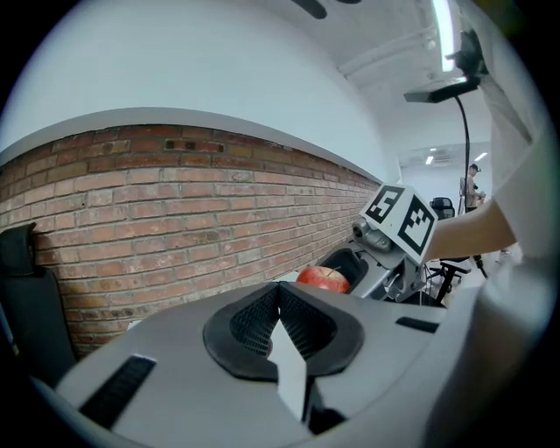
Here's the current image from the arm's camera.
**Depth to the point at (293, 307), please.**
I'd estimate 85 millimeters.

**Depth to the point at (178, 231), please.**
I'd estimate 403 millimeters.

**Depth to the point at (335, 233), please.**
I'd estimate 1024 millimeters.

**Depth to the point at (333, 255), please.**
I'd estimate 214 millimeters.

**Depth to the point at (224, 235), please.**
I'd estimate 505 millimeters.

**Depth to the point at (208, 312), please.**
I'd estimate 65 millimeters.

